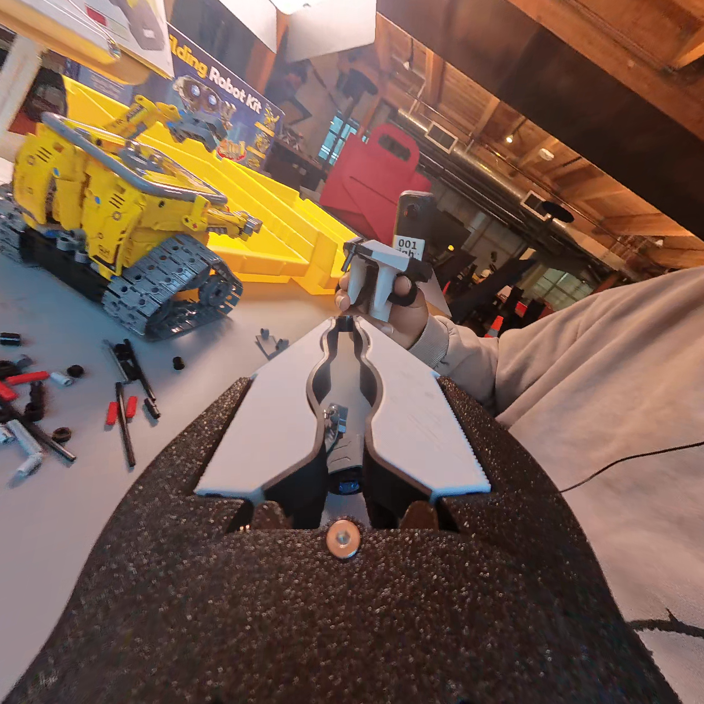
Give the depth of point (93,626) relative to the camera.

approximately 45mm

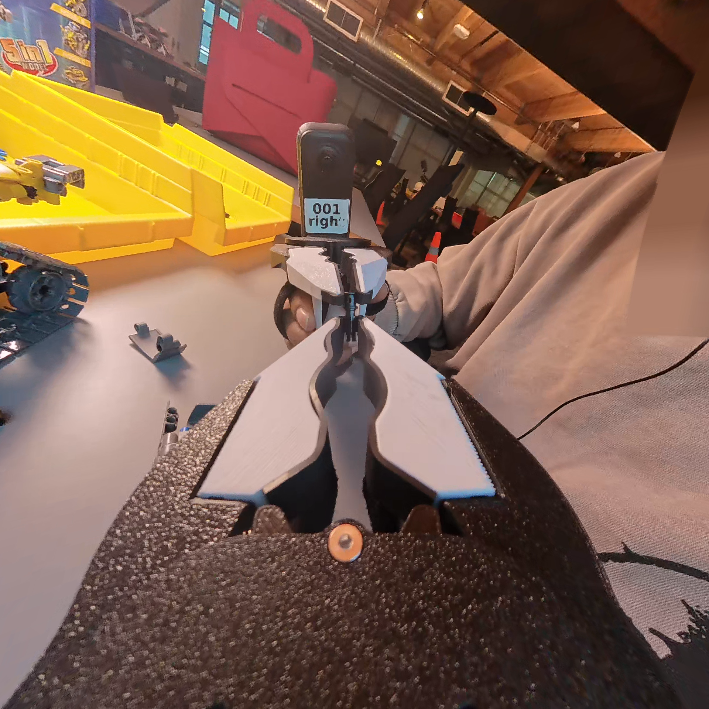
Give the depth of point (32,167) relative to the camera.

approximately 195mm

